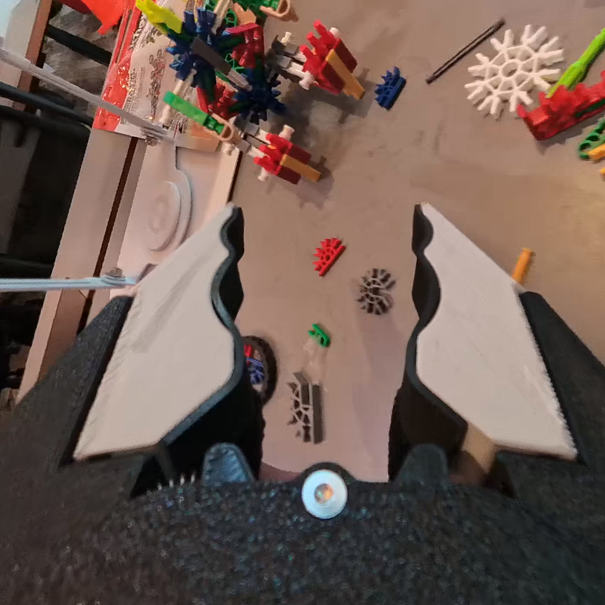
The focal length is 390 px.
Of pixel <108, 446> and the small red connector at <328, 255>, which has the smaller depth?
pixel <108, 446>
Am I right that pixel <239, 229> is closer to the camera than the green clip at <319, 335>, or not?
yes
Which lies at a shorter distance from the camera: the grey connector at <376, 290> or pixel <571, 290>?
pixel <571, 290>
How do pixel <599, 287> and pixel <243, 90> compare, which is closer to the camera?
pixel <599, 287>
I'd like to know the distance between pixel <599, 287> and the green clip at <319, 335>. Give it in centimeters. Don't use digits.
thirteen centimetres
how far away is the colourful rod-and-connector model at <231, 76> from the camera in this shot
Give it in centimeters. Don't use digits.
twenty-one centimetres
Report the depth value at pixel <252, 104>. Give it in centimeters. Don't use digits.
twenty-four centimetres
